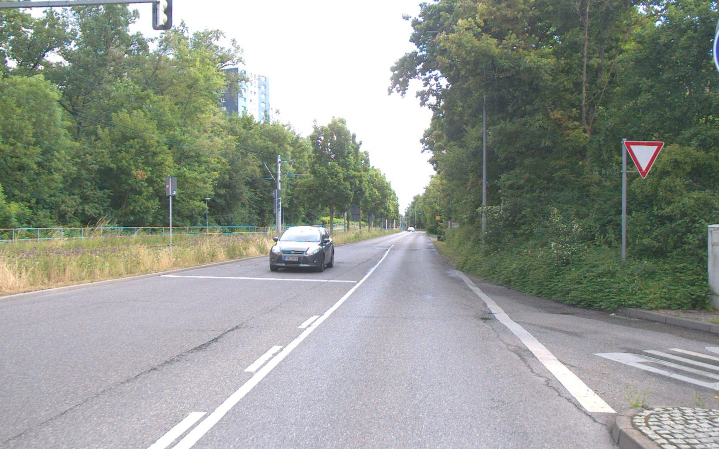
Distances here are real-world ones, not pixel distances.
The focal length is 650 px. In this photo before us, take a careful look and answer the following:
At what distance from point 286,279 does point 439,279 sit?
478 cm

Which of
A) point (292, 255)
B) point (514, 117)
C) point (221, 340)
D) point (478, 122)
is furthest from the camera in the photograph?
point (478, 122)

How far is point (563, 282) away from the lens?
14650mm

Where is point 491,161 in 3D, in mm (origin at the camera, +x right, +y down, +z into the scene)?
(5039, -2288, 24852)

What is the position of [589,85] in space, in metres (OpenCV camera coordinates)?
(6.89, -3.98, 19.48)

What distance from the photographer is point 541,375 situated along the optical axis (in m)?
6.97

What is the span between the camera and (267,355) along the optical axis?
7.85 metres

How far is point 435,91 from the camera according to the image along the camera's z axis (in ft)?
84.2

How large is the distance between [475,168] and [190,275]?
1124 cm

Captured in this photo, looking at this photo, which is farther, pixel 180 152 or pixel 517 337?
pixel 180 152

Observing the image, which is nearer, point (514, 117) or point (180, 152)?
point (514, 117)

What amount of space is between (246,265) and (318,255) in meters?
5.37

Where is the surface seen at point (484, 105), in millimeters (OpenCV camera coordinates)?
(4529, -4124, 23669)

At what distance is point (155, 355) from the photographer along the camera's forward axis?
784 centimetres

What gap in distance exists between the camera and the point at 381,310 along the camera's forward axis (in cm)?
1222

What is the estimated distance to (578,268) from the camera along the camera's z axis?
14.5 meters

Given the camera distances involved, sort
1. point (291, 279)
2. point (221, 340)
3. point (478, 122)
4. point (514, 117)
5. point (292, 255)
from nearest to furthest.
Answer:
point (221, 340) < point (291, 279) < point (292, 255) < point (514, 117) < point (478, 122)

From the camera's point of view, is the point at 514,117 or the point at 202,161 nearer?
the point at 514,117

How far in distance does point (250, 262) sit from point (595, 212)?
1494 cm

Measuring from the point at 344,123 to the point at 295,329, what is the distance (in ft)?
166

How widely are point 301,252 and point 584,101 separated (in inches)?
385

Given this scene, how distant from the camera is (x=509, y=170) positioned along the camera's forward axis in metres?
24.4

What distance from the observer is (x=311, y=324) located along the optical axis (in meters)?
10.4
